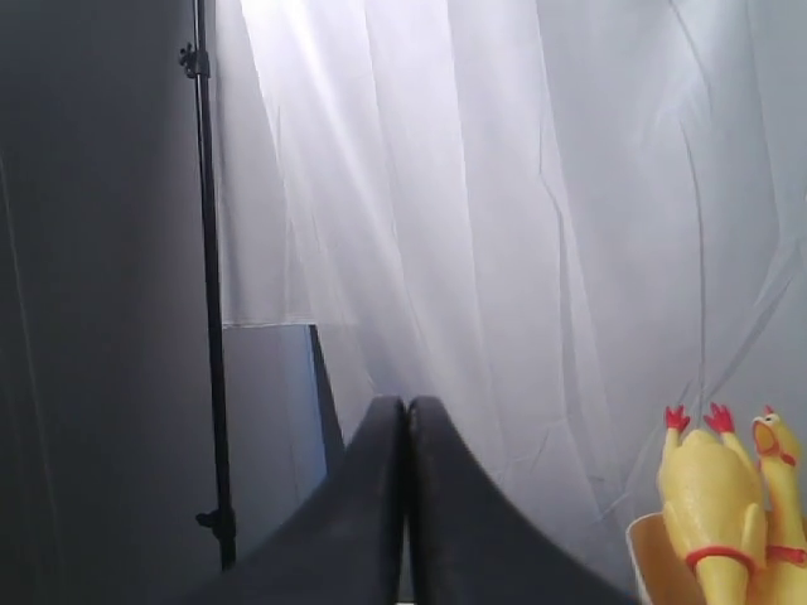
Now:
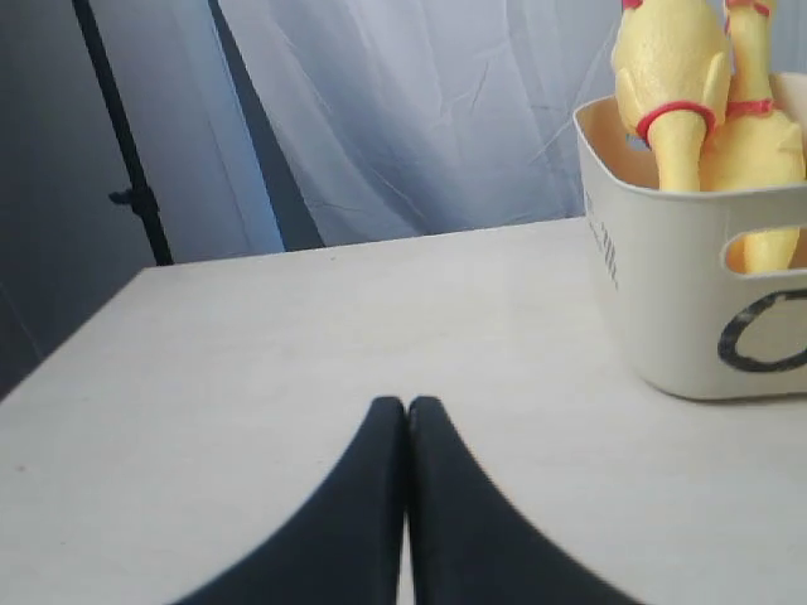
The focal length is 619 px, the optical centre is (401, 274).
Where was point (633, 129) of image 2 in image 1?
[682, 559]
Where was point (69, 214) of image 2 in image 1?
[145, 509]
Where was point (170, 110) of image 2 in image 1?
[259, 424]
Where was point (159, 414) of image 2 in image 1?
out of view
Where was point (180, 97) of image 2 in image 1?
[271, 415]
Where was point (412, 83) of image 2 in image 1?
[479, 440]
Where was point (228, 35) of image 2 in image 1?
[323, 373]
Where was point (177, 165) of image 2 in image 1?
[253, 473]
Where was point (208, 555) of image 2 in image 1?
out of view
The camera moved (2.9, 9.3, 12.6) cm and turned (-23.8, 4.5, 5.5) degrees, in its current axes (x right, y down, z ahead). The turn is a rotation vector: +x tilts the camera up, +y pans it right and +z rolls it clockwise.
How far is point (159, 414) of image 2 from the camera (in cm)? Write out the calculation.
Same point in image 1: out of view, so can't triangulate
Depth ≈ 48.7 cm
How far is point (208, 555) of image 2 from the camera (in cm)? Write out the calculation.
Same point in image 1: out of view, so can't triangulate
Depth ≈ 35.6 cm
